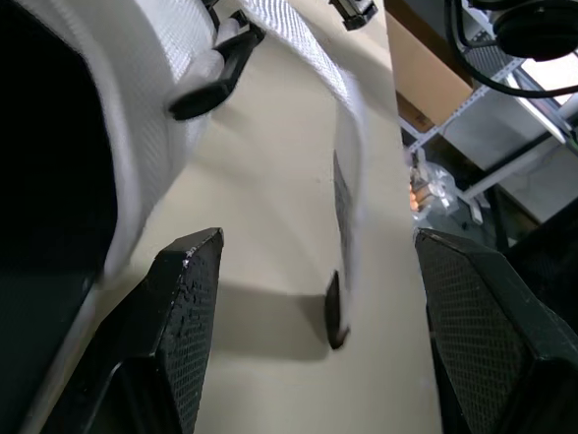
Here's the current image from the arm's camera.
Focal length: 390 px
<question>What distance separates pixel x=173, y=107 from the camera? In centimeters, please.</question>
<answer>8.0 cm</answer>
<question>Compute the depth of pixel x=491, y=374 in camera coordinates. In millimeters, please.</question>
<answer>66 mm</answer>
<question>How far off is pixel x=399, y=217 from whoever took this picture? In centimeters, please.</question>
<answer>22.2 cm</answer>
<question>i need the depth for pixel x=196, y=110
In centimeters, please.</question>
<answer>8.0 cm</answer>
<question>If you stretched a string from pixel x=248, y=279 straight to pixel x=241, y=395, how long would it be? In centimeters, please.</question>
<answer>3.8 cm</answer>
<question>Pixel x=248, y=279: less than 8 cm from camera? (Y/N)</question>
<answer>N</answer>
